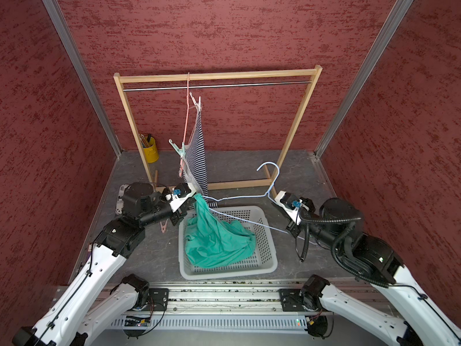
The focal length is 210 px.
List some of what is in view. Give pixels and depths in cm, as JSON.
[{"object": "mint clothespin lower striped", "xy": [181, 152], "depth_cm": 60.7}, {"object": "yellow pencil cup", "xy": [151, 156], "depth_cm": 112.3}, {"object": "pink wire hanger", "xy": [181, 167], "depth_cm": 59.5}]
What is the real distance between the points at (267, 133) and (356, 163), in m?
0.439
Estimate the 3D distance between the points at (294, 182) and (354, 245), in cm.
68.1
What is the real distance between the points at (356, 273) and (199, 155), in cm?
65.1
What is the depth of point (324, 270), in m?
0.830
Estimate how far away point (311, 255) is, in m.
0.868
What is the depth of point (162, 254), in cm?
86.1
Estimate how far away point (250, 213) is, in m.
0.898
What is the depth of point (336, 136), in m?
1.104
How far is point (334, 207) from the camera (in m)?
0.446
